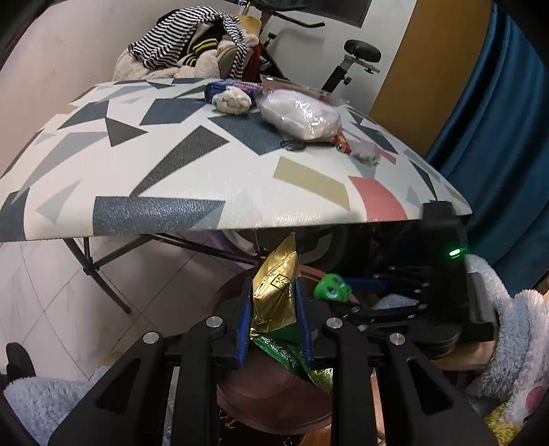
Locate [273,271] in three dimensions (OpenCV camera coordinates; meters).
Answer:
(0.000, 0.027, 0.126)

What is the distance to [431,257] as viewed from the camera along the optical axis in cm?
11.1

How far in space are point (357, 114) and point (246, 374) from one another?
0.82 metres

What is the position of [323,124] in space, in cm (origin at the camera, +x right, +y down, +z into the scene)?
(7.0, -14.5, 26.4)

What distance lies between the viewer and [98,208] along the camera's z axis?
132mm

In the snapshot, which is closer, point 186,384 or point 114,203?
point 186,384

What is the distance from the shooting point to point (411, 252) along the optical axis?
0.57 meters

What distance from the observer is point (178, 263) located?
64.1 centimetres

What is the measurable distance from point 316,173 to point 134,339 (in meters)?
0.62

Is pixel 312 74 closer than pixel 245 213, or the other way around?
pixel 245 213

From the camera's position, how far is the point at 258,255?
16.90 inches

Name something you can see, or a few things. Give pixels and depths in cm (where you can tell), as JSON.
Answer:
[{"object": "brown bin", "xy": [268, 395], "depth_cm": 37.1}, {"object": "clear plastic bag", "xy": [302, 118]}, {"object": "crumpled tissue wad", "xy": [232, 100], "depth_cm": 27.4}, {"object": "gold foil wrapper", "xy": [275, 292], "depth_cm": 11.6}, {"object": "patterned table", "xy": [172, 154], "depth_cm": 19.7}]

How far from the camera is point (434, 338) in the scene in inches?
3.79

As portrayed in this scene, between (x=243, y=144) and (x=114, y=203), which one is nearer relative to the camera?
(x=114, y=203)

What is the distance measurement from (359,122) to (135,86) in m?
0.62

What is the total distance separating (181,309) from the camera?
1.794ft

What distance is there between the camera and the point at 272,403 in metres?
0.35

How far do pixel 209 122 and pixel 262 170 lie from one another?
13.5 cm
